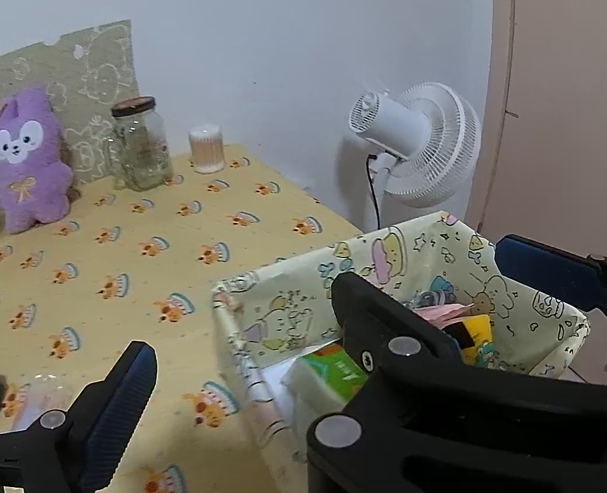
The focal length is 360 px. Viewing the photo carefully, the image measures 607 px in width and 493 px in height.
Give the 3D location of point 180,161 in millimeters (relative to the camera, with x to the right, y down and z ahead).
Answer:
(-223, -155, 621)

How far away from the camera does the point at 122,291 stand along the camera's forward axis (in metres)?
0.34

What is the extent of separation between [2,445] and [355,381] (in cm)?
17.7

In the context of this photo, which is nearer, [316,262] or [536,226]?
[316,262]

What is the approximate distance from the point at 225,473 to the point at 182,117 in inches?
23.50

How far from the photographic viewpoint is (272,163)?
2.546 feet

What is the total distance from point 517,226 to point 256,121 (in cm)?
92.9

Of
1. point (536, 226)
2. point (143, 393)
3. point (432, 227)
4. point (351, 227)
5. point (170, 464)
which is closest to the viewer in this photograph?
point (143, 393)

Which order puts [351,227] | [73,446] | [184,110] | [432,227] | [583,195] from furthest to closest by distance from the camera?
1. [583,195]
2. [184,110]
3. [351,227]
4. [432,227]
5. [73,446]

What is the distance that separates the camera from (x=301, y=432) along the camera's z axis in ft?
0.66

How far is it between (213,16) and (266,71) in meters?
0.16

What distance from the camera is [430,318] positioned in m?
0.22

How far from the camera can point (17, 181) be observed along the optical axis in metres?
0.41

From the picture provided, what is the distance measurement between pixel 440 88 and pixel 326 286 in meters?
0.65

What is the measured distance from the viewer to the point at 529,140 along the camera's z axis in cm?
93.6

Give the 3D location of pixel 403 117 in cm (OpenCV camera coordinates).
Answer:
(20.1, -25.5, 66.9)

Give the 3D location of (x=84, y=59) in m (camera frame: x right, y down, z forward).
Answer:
(-0.356, -0.315, 0.463)

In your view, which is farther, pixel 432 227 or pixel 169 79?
pixel 169 79

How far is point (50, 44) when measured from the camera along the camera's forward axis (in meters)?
0.41

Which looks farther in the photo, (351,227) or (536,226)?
(536,226)

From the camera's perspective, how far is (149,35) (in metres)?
0.50

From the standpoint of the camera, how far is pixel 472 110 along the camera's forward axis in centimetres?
66.8

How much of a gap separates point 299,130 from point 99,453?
77.1 cm
